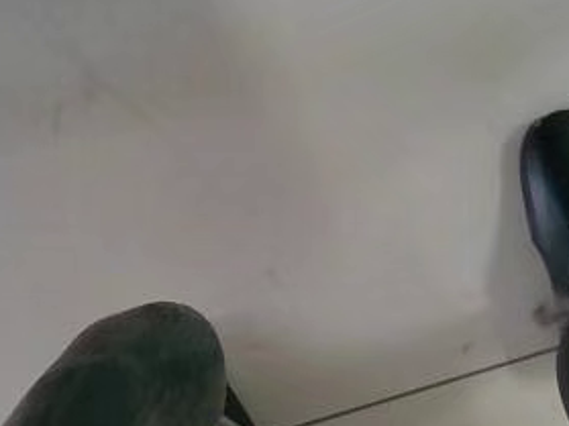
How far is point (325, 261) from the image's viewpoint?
24.69 inches

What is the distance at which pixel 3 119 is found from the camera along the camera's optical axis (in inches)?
24.44

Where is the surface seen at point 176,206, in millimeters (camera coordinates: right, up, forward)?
(-79, 3, 622)

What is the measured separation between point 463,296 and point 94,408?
58.0cm

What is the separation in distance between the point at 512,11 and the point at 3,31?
0.373 metres

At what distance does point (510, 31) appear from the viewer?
24.96 inches

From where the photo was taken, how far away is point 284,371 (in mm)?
628

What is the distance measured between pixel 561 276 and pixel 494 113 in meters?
0.139

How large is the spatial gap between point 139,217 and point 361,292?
0.572 ft

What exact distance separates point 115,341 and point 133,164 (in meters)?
0.548

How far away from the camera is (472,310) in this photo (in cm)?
62.8

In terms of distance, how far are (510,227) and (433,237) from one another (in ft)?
0.199

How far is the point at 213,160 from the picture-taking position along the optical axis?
625mm

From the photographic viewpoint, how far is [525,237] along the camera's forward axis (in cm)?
63.5

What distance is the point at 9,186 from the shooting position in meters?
0.620

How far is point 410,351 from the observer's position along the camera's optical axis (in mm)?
628

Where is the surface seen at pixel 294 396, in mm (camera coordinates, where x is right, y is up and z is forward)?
(8, -141, 629)

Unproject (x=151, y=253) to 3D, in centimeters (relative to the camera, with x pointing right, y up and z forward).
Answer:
(-9.7, -3.1, 62.1)
